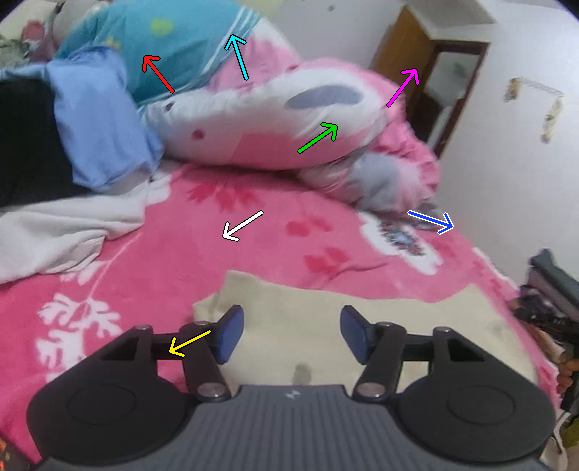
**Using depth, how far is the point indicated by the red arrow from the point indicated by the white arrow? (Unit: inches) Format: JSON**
{"value_in": 14.9}

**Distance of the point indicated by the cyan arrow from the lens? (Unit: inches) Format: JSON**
{"value_in": 19.6}

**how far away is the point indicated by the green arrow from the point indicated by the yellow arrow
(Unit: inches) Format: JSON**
{"value_in": 19.8}

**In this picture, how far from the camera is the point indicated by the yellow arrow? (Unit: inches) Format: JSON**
{"value_in": 3.4}

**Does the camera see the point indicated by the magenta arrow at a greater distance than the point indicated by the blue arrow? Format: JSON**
{"value": true}

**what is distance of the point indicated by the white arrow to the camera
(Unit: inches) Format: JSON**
{"value_in": 13.2}

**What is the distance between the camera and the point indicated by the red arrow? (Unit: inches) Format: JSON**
{"value_in": 13.5}

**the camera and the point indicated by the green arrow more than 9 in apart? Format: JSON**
{"value": true}

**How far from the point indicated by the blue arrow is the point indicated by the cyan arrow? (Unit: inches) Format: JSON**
{"value_in": 41.2}

